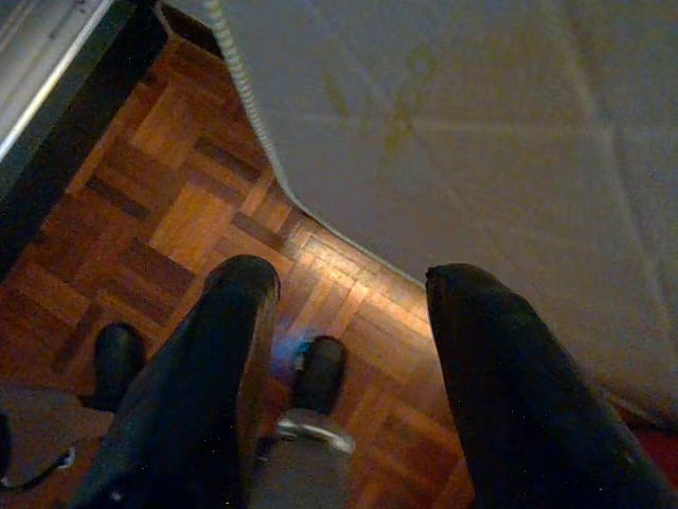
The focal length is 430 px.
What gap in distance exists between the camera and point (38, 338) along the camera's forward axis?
2.210ft

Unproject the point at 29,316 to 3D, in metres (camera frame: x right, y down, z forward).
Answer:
(-0.493, 0.106, 0.677)

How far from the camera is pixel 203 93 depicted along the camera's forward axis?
2.313 ft

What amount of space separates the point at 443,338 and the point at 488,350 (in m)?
0.028

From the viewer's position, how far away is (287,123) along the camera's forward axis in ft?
1.068

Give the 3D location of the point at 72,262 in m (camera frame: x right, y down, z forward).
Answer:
(-0.428, 0.020, 0.684)

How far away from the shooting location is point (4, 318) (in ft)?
2.223

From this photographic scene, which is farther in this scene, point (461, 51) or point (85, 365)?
point (85, 365)

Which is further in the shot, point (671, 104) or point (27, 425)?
point (27, 425)

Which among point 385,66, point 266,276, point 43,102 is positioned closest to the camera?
point 266,276

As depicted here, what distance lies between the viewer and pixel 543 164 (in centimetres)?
19.3

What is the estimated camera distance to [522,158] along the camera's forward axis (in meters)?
0.197

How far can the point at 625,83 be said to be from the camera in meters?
0.134

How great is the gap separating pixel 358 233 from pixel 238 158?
0.258 m

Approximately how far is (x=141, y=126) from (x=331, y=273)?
0.396m

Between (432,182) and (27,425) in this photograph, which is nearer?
(432,182)

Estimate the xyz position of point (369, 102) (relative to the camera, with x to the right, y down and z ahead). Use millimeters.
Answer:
(16, -79, 229)

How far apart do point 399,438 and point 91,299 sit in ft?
1.740

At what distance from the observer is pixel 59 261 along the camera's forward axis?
2.247ft

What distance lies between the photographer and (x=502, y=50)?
5.86 inches

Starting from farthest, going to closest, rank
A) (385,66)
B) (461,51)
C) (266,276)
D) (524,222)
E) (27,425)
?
(27,425)
(524,222)
(385,66)
(461,51)
(266,276)

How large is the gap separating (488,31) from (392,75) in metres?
0.057

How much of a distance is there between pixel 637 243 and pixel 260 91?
249 millimetres
